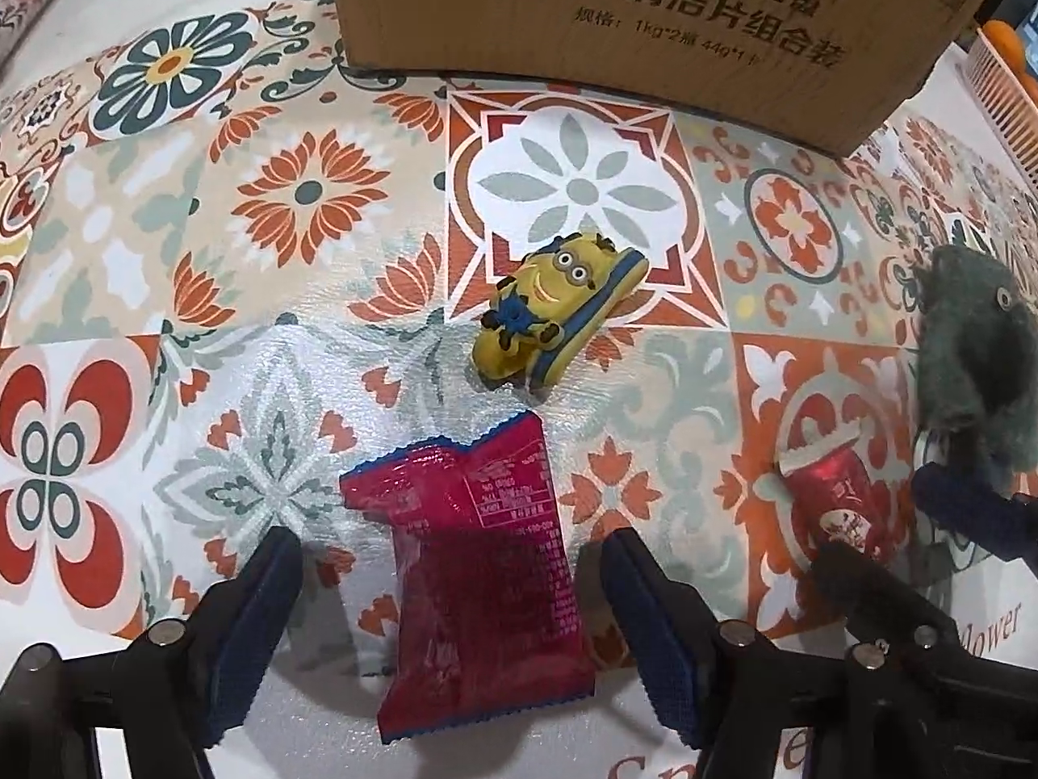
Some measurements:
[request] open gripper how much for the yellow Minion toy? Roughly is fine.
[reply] It's about 26 mm across.
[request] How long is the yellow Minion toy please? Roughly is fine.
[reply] My estimate is 49 mm.
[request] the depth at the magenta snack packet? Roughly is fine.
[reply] The camera is 103 mm from the magenta snack packet.
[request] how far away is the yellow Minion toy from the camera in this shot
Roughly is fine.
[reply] It's roughly 116 mm from the lens.
